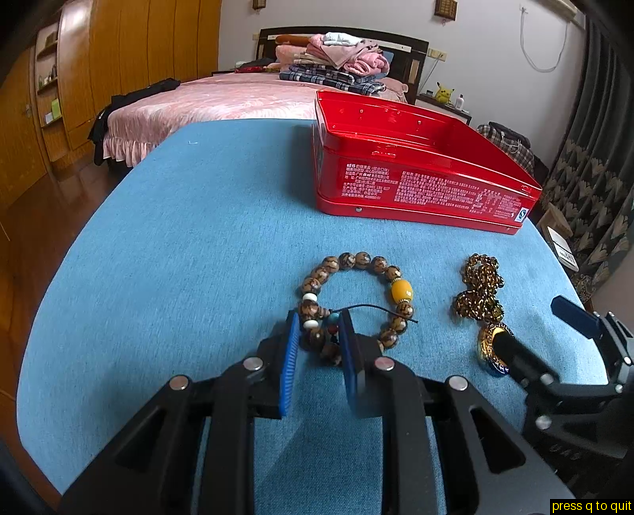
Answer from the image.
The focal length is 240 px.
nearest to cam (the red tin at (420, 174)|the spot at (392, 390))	The spot at (392, 390)
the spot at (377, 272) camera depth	155 mm
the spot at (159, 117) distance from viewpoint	650 mm
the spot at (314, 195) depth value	211 mm
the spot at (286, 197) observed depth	206 mm
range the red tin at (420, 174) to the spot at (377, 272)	83 mm
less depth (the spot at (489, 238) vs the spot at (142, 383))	The spot at (142, 383)
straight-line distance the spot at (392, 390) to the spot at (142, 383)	121 mm
